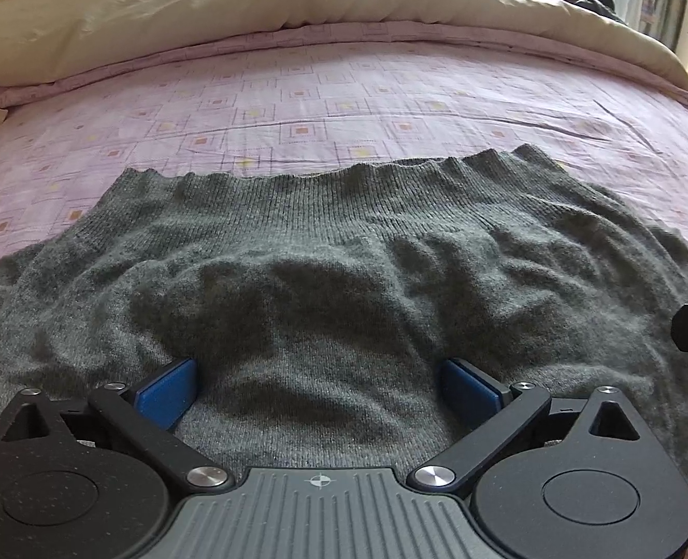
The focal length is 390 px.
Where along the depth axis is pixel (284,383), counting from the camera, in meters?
0.130 m from the camera.

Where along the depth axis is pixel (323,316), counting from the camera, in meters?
0.146 m from the camera.

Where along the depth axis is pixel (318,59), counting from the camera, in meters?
0.420 m from the camera.

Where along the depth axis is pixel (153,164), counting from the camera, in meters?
0.258 m from the camera.

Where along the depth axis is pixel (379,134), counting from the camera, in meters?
0.281 m from the camera.

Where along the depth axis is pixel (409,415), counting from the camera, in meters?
0.124 m from the camera.

